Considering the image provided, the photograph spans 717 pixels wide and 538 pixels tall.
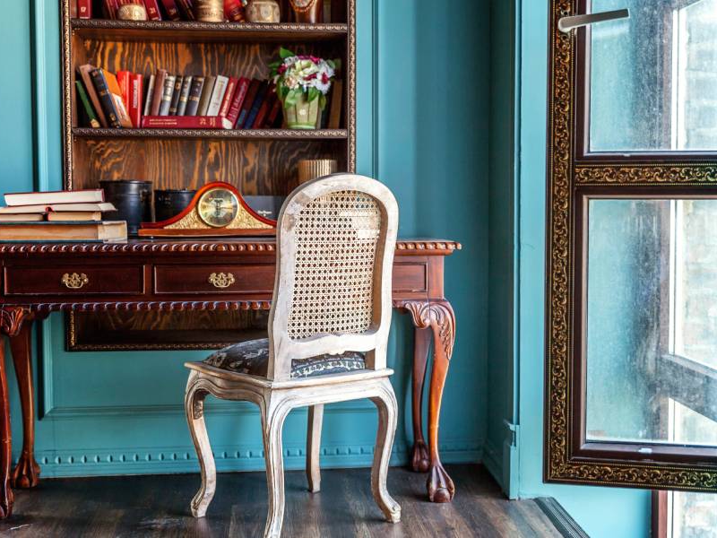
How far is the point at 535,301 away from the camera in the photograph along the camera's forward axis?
8.83 ft

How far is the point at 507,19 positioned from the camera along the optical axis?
9.28ft

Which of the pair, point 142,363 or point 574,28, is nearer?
point 574,28

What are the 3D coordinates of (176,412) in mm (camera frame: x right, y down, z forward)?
(-663, 520, 3085)

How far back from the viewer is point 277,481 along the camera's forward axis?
7.39 feet

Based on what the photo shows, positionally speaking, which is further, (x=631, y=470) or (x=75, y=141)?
(x=75, y=141)

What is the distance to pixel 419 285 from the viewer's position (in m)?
2.67

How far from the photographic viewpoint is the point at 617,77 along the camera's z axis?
8.39 ft

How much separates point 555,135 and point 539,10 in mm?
418

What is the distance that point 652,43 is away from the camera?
99.4 inches

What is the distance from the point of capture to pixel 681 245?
2520 mm

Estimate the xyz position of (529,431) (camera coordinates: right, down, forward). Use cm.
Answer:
(56, 53, 272)

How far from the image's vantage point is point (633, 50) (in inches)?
100

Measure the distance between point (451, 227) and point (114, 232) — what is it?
1.21 meters

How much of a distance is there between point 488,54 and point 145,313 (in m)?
1.61

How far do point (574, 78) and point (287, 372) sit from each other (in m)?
1.26

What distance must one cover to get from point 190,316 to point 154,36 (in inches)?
40.6

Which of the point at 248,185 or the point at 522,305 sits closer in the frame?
the point at 522,305

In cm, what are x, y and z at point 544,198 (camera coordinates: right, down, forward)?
(60, -23, 267)

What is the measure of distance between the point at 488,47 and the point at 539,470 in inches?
60.2

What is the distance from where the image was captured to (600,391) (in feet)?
8.59
